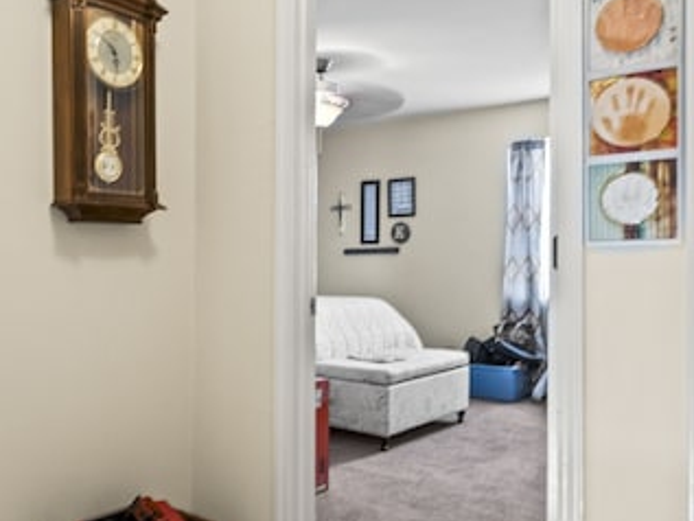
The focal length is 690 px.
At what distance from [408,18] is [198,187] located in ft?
7.26

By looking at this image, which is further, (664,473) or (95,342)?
(95,342)

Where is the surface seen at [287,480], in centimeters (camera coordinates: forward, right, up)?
(222, -20, -71)

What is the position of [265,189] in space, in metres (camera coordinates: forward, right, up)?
(2.29, -0.27, 0.24)

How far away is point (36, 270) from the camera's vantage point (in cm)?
196

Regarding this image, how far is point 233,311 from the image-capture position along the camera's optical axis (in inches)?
93.3

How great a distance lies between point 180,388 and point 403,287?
468 cm

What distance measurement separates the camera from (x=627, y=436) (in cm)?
166

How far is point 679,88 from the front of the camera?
161cm

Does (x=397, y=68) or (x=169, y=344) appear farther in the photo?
(x=397, y=68)

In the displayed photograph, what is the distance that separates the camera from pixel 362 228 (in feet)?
23.9

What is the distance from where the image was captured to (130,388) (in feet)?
7.36

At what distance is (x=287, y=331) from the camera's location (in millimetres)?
2228

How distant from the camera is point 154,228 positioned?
7.62 ft

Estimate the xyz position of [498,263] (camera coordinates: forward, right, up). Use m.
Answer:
(6.51, 1.35, -0.03)

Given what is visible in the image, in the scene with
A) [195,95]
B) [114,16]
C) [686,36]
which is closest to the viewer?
[686,36]

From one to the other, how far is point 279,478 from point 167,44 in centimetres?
152

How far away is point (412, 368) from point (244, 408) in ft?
7.50

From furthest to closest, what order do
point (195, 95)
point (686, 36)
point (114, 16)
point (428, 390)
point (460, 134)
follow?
point (460, 134) > point (428, 390) > point (195, 95) > point (114, 16) > point (686, 36)

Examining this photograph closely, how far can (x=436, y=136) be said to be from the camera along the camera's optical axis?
22.5 ft

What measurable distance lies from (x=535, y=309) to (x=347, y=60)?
2.77m

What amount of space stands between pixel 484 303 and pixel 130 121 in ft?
16.1

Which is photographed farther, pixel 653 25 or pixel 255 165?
pixel 255 165
